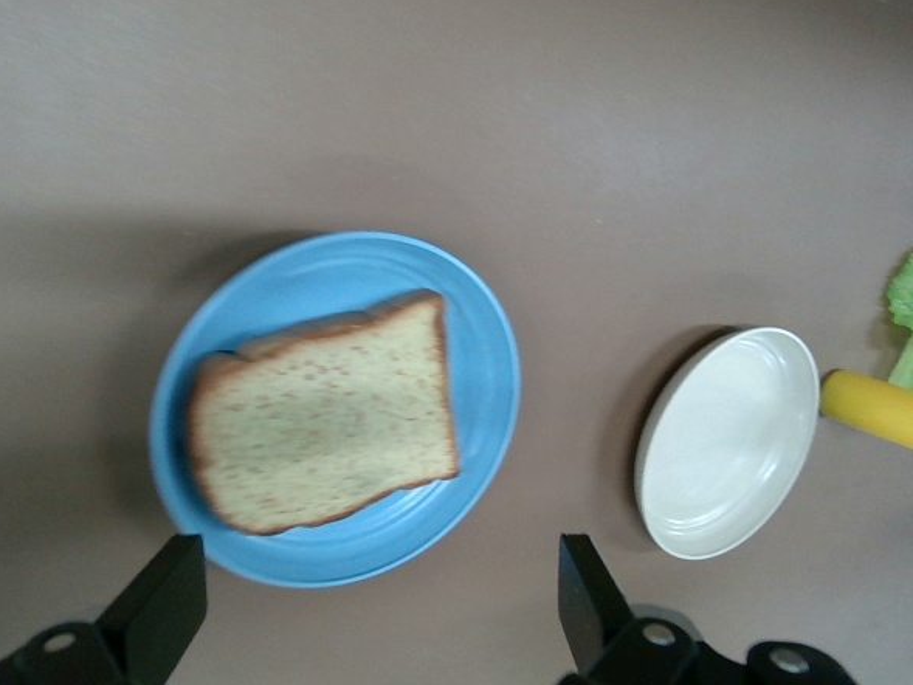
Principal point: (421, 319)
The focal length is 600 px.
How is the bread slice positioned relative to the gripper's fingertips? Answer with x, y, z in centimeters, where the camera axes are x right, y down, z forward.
(-3.9, -1.2, 14.7)
